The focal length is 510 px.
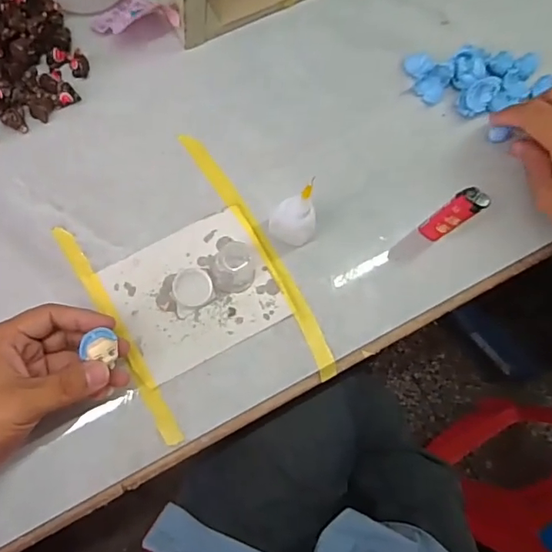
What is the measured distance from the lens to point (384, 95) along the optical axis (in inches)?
19.39

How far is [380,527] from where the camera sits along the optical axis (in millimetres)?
513

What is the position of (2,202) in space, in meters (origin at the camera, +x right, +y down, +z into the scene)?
(-0.239, -0.064, 0.412)

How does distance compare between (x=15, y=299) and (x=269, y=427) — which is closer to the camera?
(x=15, y=299)

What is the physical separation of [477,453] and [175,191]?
101.5 centimetres

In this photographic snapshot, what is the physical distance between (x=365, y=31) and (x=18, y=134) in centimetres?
33.3

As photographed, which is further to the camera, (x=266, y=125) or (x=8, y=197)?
(x=266, y=125)

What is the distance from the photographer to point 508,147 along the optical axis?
48.2cm

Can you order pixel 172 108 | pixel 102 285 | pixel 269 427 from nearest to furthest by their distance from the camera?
pixel 102 285 < pixel 172 108 < pixel 269 427

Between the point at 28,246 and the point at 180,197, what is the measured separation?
0.14m

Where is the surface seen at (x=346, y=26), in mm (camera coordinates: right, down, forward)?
(59, -231, 500)

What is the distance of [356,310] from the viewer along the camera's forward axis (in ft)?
1.45

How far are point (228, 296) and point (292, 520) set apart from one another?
23.2 centimetres

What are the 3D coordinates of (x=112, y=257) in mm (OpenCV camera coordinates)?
(-142, -16, 419)

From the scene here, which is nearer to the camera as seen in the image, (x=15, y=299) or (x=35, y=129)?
(x=15, y=299)

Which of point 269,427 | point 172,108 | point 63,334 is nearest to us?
point 63,334

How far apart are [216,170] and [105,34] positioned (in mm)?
171

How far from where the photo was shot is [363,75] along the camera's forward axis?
49.3cm

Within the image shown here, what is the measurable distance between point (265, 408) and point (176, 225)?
0.17m

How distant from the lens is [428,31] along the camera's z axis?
0.52 metres

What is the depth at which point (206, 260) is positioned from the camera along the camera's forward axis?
1.403 ft

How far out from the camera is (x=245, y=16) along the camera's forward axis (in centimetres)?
48.4

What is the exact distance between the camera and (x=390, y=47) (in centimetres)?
50.4
